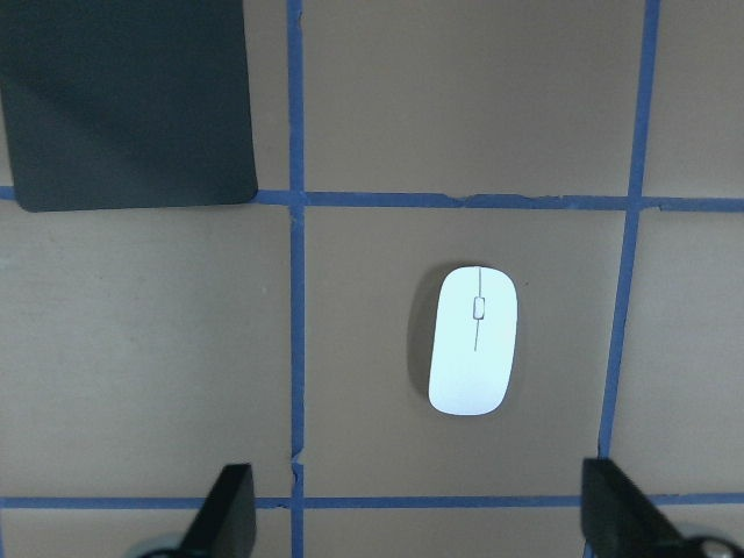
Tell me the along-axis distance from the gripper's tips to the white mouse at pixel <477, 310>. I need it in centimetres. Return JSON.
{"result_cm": 22.2}
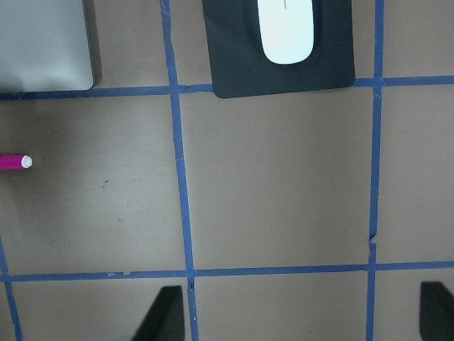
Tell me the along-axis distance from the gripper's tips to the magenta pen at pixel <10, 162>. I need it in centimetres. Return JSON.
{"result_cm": 30.5}
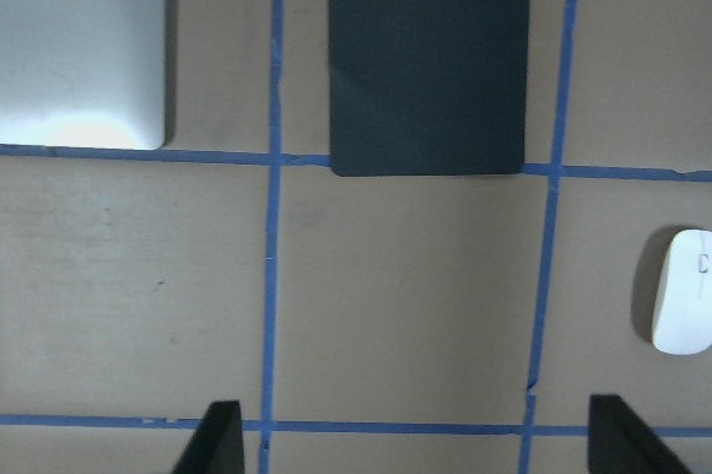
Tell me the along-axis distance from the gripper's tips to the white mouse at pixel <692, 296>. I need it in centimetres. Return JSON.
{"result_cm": 32.8}
